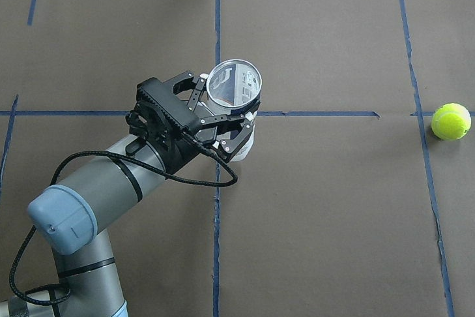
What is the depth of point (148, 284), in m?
0.78
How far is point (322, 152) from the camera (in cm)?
86.7
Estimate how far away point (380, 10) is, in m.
0.99
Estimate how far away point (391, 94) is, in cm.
91.7
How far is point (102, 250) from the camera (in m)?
0.60
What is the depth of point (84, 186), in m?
0.51
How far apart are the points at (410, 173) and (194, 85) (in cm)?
46.3
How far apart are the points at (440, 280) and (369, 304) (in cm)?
13.4
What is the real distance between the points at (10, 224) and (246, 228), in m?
0.42
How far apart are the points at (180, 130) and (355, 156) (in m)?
0.47
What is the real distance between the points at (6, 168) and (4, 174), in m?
0.01
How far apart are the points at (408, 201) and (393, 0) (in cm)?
45.8
